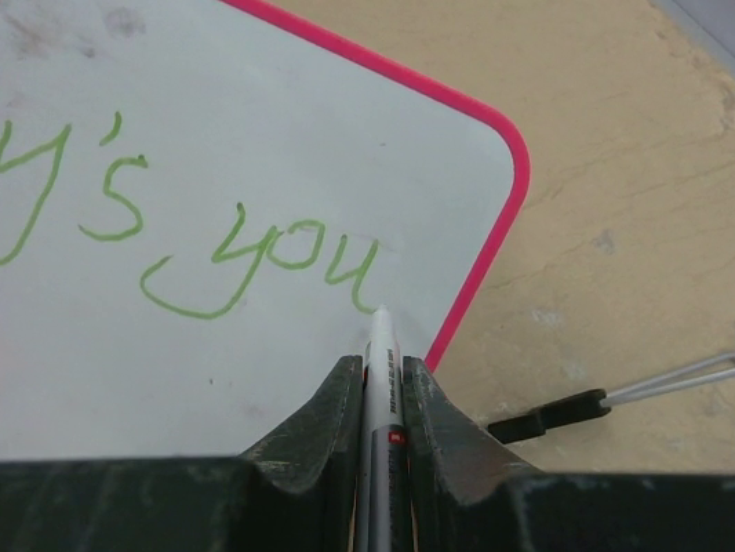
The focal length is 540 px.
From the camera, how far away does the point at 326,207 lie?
21.7cm

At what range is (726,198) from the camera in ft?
1.21

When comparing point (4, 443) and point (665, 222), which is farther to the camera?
point (665, 222)

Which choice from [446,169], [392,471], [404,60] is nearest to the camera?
[392,471]

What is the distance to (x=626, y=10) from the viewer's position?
0.42 meters

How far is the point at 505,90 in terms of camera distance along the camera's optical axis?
39.3cm

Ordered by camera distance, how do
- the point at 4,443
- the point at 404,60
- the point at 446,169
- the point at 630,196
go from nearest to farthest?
the point at 446,169 < the point at 4,443 < the point at 630,196 < the point at 404,60

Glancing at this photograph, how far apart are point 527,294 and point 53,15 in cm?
27.8

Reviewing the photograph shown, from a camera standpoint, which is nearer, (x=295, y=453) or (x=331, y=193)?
(x=295, y=453)

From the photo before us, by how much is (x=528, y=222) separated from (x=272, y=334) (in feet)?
0.67

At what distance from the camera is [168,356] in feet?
0.78

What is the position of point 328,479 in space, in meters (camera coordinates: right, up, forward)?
(-0.005, -0.027, 0.070)

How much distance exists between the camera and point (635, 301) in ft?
1.13

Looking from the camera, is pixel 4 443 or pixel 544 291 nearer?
pixel 4 443

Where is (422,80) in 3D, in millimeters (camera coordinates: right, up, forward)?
(20, 71, 200)

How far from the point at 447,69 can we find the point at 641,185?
0.16 m

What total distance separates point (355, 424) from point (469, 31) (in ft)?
1.26

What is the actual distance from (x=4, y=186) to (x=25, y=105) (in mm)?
34

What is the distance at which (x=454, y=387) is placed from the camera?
32.4 centimetres

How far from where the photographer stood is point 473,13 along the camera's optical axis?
41.6 cm

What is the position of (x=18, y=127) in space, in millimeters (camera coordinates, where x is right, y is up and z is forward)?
(-135, 57, 216)

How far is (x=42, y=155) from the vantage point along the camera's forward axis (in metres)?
0.22

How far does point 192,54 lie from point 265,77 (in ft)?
0.09
